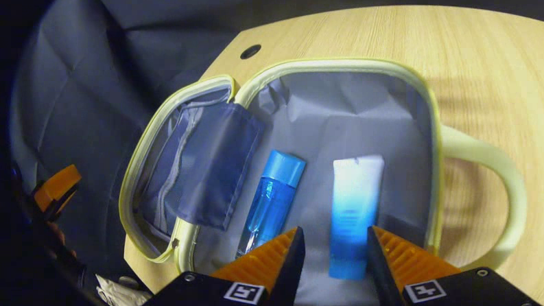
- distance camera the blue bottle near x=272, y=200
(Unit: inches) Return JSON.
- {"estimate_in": 8.2}
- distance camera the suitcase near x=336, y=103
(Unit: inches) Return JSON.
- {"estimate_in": 9.3}
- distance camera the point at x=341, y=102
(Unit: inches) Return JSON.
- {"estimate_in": 9.1}
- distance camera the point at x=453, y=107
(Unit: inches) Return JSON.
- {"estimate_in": 6.9}
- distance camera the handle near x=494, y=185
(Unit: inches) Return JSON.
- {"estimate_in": 4.9}
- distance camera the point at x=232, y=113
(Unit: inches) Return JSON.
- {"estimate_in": 9.4}
